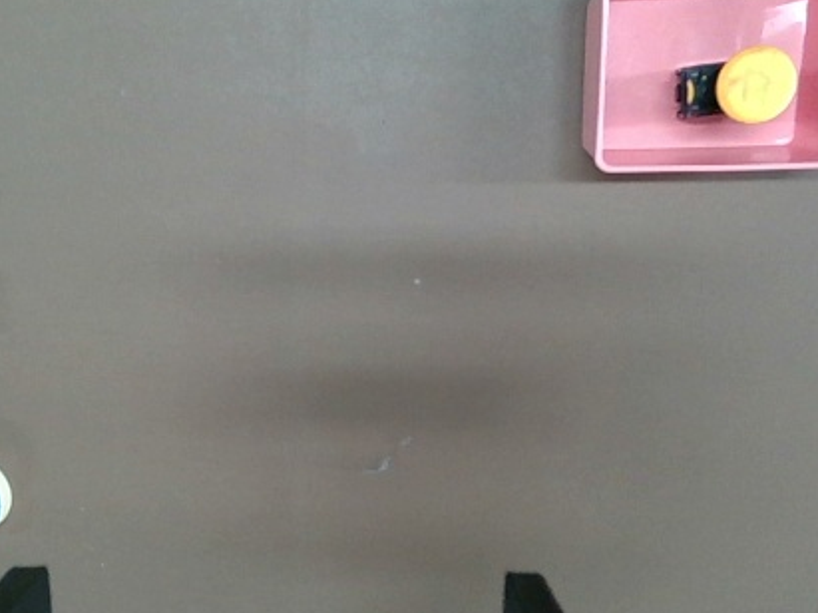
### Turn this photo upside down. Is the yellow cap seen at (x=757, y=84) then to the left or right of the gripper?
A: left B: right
A

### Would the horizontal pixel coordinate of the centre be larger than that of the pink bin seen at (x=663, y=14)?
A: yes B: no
B

